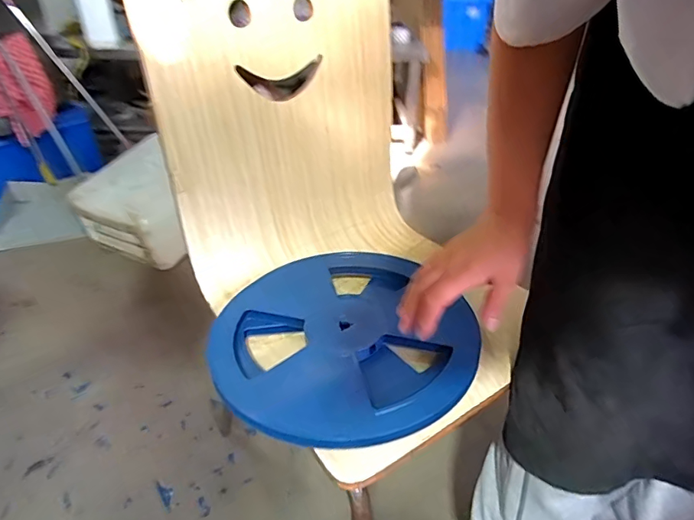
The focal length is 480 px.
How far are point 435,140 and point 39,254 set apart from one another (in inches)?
61.82

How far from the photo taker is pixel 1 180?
5.044ft

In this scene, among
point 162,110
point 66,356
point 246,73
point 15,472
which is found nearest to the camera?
point 162,110

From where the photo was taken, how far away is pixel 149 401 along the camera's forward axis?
102.1 centimetres

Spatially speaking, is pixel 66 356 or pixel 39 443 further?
pixel 66 356

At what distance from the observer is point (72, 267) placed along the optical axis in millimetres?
1407

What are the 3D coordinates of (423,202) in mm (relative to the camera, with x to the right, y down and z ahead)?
(284, -214, 1759)

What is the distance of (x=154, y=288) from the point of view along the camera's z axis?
50.23 inches

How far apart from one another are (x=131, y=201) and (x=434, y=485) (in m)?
1.01

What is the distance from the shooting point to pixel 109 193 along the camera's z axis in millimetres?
1282

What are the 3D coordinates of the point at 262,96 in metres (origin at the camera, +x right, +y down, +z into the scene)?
(-0.117, -0.228, 0.670)

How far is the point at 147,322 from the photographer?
1.19 m

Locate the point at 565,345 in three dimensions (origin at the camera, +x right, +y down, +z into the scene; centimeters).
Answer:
(22.6, 8.8, 49.0)

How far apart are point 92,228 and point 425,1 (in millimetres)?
1403

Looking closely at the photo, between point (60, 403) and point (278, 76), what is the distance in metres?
0.81

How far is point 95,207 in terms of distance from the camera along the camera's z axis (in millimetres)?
1301

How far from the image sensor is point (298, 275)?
0.70m

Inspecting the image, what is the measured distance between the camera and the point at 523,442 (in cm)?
53.5

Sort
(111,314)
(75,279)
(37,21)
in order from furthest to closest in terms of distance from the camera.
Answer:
(37,21) > (75,279) > (111,314)

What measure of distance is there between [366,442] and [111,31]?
1.85m

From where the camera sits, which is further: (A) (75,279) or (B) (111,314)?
(A) (75,279)

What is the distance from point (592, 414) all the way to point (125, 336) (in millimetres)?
1038
